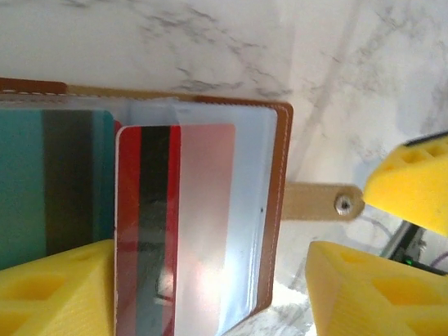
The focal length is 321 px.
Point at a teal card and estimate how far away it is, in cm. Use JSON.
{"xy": [2, 185], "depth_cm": 7.0}
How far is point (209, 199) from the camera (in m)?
0.11
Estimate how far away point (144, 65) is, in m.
0.10
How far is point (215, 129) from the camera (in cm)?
10.5
